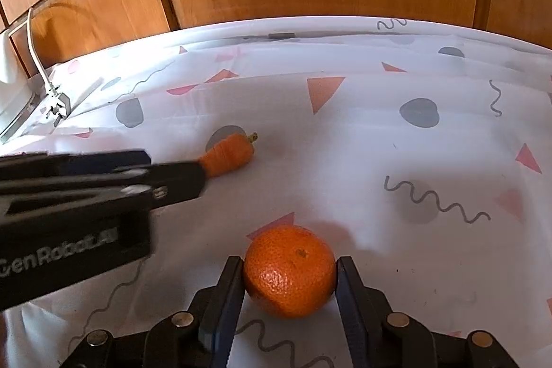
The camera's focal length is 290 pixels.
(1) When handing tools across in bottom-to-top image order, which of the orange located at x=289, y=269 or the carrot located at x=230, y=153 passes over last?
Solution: The carrot.
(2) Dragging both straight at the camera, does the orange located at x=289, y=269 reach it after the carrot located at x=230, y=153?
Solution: No.
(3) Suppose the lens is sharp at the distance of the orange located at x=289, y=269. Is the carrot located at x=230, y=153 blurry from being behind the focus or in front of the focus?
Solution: Behind the focus.
